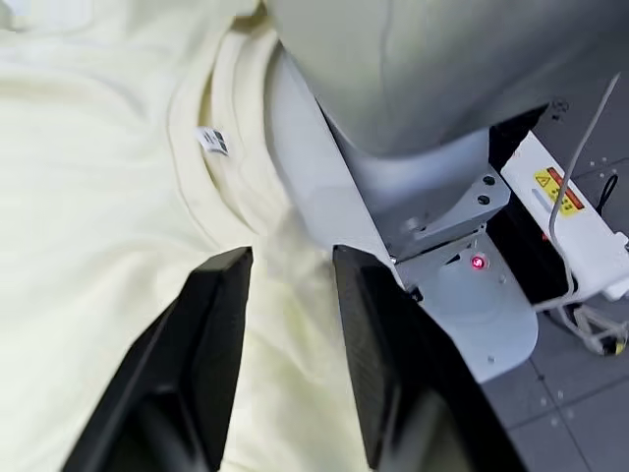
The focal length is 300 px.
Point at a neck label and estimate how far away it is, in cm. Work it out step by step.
Pixel: (212, 140)
Opposite edges: (196, 137), (226, 143)
Span in the image = √((226 - 196)² + (143 - 137)²) = 31 px
True span ≈ 1.8 cm
Depth = focal length × true span / span in the image = 300 × 1.8 / 31 = 17.4 cm
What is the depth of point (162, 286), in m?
0.14
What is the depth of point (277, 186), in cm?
14.7
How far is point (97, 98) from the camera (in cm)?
18.6
